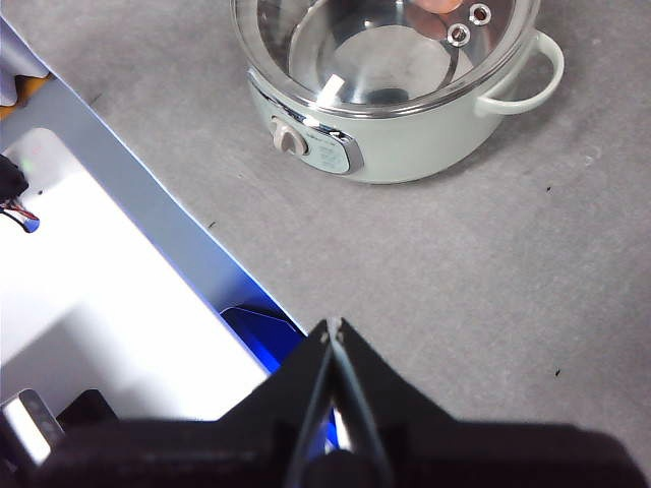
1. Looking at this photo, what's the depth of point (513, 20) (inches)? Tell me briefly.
The distance from the camera to point (513, 20) is 13.4 in.
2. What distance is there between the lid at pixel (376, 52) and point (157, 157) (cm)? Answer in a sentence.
The distance of the lid at pixel (376, 52) from point (157, 157) is about 25.6 cm.
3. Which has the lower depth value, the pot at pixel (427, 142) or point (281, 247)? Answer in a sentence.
When the pot at pixel (427, 142) and point (281, 247) are compared by distance to the camera, the closer is the pot at pixel (427, 142).
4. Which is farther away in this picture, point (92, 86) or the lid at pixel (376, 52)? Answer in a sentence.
Out of point (92, 86) and the lid at pixel (376, 52), the one further from the camera is point (92, 86).
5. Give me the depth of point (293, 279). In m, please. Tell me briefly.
The z-distance from the camera to point (293, 279) is 0.440 m.
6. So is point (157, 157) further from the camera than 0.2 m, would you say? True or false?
True.
